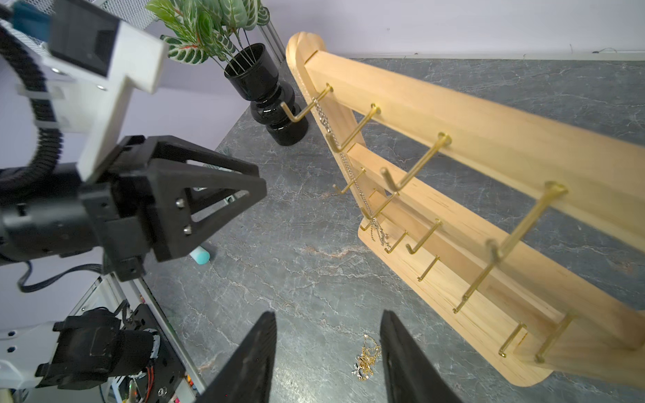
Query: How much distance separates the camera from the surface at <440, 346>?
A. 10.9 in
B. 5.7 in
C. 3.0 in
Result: A. 10.9 in
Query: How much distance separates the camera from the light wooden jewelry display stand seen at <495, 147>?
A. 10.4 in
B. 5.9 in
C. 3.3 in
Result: C. 3.3 in
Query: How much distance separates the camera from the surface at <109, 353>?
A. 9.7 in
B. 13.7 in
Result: B. 13.7 in
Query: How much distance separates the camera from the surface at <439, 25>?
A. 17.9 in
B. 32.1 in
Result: A. 17.9 in
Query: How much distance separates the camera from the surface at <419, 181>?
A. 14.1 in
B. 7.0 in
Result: B. 7.0 in
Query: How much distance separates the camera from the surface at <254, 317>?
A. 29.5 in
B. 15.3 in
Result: B. 15.3 in
